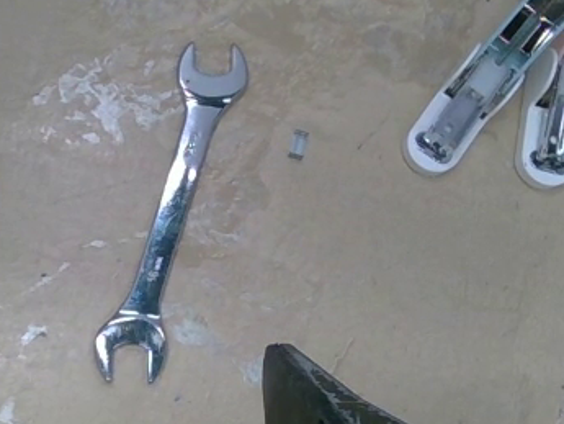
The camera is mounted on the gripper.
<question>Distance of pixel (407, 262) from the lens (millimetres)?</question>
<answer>351</answer>
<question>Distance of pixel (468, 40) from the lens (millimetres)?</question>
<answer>386</answer>
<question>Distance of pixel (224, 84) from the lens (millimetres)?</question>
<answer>351</answer>
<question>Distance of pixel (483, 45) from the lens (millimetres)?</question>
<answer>357</answer>
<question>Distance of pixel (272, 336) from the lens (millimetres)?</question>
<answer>330</answer>
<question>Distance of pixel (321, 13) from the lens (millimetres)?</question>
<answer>374</answer>
